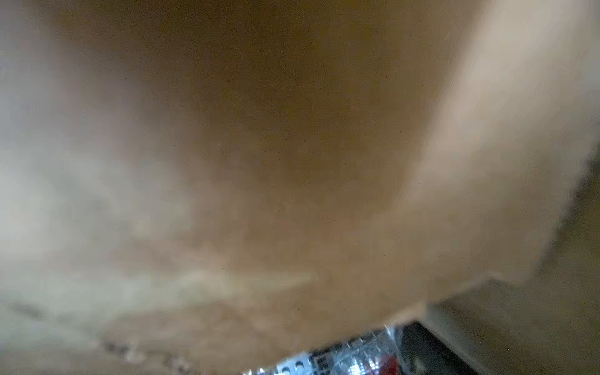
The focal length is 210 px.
Input: depth from camera for the surface at <412, 295>
Give it in inches. A rough figure will do.
Output: 2
Input: How far does the surface at <134, 345> lie from the point of view of this shot? Give it in inches. A rough figure will do.
Output: 2
Input: So is the surface at <178, 321> further from the camera than 1.3 inches, would you say?
Output: Yes.
Input: How far off is the surface at <409, 292> from whoever took this picture? Give it in inches. A rough figure will do.
Output: 2
Input: From the surface at <412, 295>, how far is the surface at <178, 321>? Give it in inches. A rough figure will do.
Output: 2
Input: How far would I have to move to get from the surface at <475, 356> to the surface at <427, 311> in a straight line? Give it in inches. A rough figure will do.
Output: 1
Input: Would you say the surface at <453, 354> lies more than 4 inches from where the camera is?
Output: No.
Input: How far is the surface at <453, 354> located from the surface at <134, 345>? Give it in inches. A rough figure will do.
Output: 3
